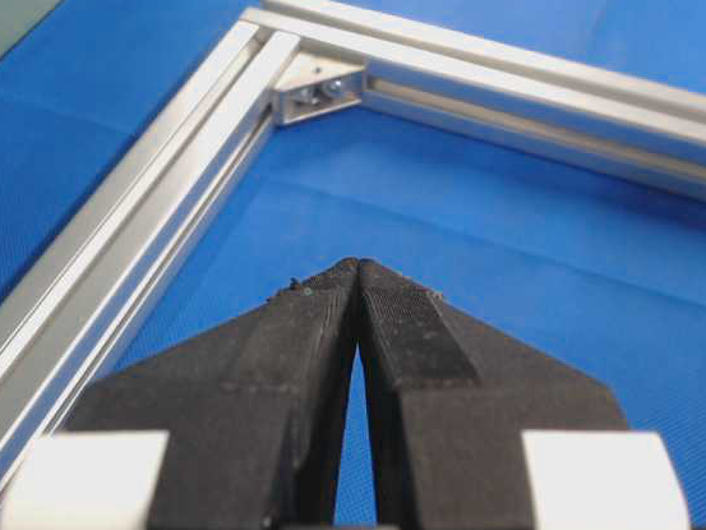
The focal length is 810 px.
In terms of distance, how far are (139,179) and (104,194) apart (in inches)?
0.53

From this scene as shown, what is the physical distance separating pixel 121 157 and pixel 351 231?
0.315 feet

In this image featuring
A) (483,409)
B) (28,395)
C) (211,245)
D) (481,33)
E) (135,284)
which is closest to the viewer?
(483,409)

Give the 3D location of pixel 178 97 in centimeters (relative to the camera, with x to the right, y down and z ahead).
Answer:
(-6.6, -6.3, 30.5)

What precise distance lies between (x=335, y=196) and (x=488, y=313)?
0.074 m

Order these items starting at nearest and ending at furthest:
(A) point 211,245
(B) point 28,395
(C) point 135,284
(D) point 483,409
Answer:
1. (D) point 483,409
2. (B) point 28,395
3. (C) point 135,284
4. (A) point 211,245

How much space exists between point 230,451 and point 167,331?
0.196m

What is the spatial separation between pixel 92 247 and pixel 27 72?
0.423 feet

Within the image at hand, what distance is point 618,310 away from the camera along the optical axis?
0.886 feet

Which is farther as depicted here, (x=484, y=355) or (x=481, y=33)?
(x=481, y=33)

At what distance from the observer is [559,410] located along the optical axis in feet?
0.246

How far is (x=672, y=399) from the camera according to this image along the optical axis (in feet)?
0.817

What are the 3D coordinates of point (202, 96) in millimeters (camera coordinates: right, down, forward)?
(-57, -64, 306)

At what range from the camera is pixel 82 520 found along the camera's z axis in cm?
6.5

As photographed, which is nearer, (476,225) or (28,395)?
(28,395)

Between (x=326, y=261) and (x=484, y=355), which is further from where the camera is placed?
(x=326, y=261)

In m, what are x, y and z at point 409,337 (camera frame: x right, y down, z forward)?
(0.007, 0.009, 0.100)

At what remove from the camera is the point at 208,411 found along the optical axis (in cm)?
7.5

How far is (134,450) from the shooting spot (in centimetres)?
7.0

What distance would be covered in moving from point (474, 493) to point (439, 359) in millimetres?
25

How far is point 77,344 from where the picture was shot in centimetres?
23.3

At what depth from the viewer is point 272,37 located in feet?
1.073

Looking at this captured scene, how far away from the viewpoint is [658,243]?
290mm
